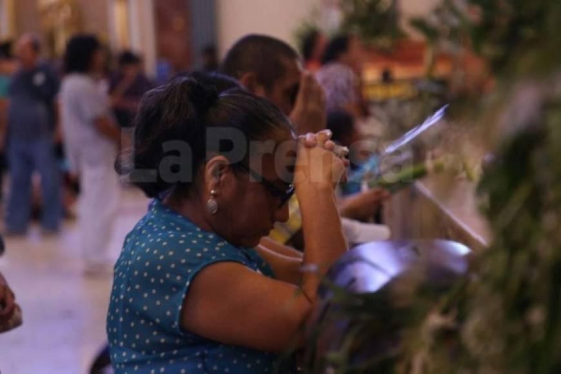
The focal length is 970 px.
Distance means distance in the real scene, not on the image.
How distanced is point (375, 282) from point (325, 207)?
21.3 inches

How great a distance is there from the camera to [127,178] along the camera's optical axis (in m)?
1.98

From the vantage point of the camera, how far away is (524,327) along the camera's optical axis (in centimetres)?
89

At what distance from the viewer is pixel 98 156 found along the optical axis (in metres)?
6.82

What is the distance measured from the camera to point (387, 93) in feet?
30.2

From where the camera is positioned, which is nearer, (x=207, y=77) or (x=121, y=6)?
(x=207, y=77)

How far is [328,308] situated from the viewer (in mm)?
1199

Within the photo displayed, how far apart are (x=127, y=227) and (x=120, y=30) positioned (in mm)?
8313

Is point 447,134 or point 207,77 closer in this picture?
point 447,134

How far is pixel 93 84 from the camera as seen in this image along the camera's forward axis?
21.5 feet

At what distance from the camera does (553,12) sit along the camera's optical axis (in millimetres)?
833

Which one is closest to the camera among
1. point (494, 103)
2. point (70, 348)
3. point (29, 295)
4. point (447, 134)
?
point (494, 103)

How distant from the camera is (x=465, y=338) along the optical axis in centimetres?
94

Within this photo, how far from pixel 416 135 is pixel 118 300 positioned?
0.62m

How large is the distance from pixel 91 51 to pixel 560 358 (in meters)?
6.03

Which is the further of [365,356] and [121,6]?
[121,6]

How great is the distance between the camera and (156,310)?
1.68 m

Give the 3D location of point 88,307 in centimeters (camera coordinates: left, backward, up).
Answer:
(117, -588, -73)

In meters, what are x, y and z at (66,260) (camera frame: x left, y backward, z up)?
(1.67, -7.52, -0.57)

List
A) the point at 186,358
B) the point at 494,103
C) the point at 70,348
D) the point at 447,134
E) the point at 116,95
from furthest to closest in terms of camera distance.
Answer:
the point at 116,95, the point at 70,348, the point at 186,358, the point at 447,134, the point at 494,103

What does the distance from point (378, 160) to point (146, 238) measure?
0.71 m

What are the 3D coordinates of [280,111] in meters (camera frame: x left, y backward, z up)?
(0.00, -1.87, 0.15)

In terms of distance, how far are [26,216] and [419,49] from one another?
14.8 ft
